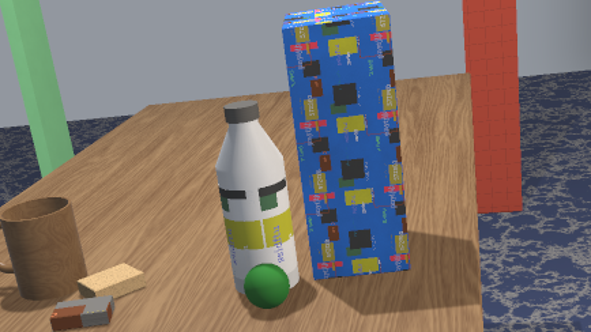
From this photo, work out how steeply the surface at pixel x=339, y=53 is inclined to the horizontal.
About 90°.
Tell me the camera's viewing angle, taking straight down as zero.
About 74°.
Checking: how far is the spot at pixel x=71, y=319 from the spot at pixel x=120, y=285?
About 7.0 cm.
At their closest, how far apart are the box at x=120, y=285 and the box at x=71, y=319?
About 1.0 cm.
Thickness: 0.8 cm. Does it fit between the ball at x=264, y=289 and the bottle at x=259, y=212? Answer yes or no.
No.
